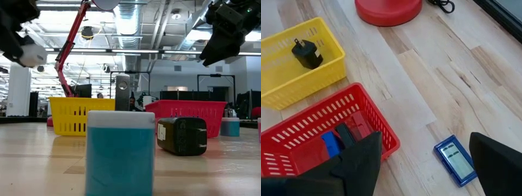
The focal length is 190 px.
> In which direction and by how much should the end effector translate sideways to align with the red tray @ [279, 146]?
left 187 mm
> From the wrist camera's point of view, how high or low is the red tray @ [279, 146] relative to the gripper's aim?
down 85 mm
